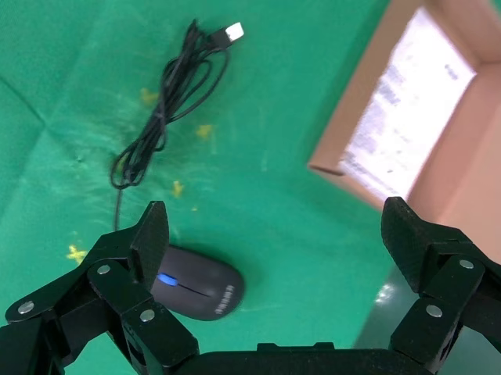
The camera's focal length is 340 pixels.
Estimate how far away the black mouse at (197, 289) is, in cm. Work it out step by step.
Actual span ~ 6.1 cm
Endpoints: (188, 316), (210, 257)
Span in the image = sqrt((210 - 188)**2 + (316 - 257)**2) = 63 px
Depth = focal length * actual span / span in the image = 340 * 6.1 / 63 = 32.9 cm
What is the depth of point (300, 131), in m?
0.346
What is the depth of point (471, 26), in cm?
39.7
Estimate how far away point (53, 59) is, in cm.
23.7
